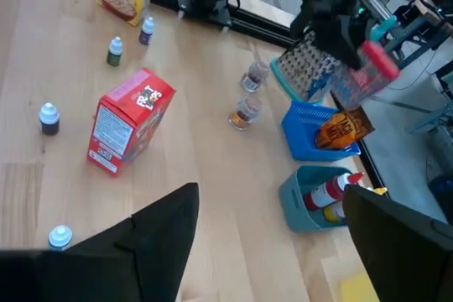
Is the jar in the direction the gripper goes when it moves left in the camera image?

no

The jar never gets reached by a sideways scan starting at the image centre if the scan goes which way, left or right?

left

